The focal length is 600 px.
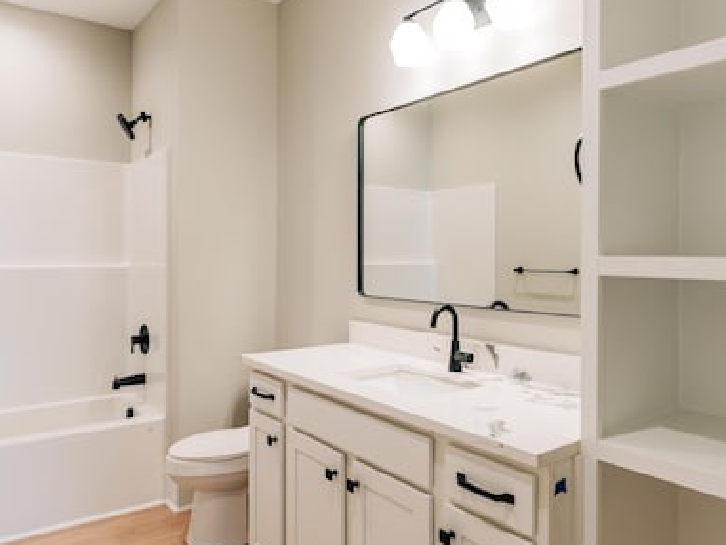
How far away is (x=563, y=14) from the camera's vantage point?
1.87 metres

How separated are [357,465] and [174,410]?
1565mm

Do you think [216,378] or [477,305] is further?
[216,378]

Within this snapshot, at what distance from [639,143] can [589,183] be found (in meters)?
0.19

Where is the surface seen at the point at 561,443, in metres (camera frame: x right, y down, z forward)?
(0.42, 0.37, 1.30)

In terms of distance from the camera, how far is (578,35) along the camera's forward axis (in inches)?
72.1

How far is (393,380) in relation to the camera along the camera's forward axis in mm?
2216

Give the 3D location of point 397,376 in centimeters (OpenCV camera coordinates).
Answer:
(12, 39, 222)

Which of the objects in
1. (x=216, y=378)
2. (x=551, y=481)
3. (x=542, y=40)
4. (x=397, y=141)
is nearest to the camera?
(x=551, y=481)

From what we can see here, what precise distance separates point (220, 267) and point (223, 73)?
40.0 inches

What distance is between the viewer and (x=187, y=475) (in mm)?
2513

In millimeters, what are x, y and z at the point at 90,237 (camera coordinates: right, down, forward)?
(-1670, -214, 3592)

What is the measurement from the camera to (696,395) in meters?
1.49

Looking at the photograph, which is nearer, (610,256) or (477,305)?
(610,256)

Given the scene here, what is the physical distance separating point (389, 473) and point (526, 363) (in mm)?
596

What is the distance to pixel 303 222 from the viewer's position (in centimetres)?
311

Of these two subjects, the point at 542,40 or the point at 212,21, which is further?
the point at 212,21

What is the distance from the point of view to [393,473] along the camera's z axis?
1.63 metres

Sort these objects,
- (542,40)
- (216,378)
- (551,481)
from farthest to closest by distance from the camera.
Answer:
(216,378) → (542,40) → (551,481)

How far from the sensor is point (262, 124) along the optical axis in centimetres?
327

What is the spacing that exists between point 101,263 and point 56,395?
32.4 inches

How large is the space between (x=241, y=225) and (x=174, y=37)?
102cm

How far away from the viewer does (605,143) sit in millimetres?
1338
